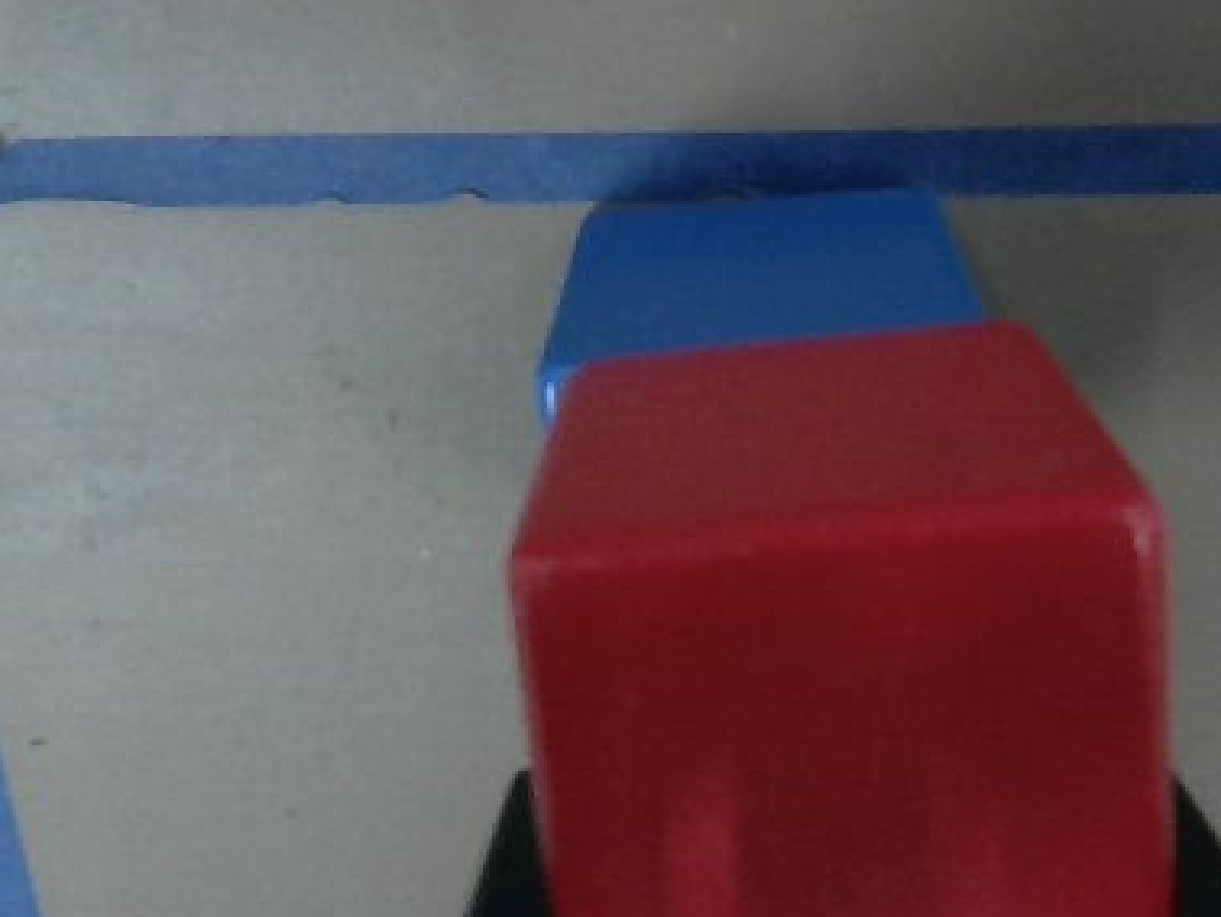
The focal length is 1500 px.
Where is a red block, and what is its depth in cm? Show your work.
Location: (837, 708)
Opposite edges: (531, 729), (1164, 675)
Apparent size = √((1164 − 531)² + (729 − 675)²) = 635 px
True size ≈ 5.1 cm
Distance from the camera = focal length × true size / apparent size = 1500 × 5.1 / 635 = 12.0 cm
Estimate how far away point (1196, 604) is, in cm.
23.1
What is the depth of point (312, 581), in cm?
22.9
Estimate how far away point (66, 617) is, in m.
0.232
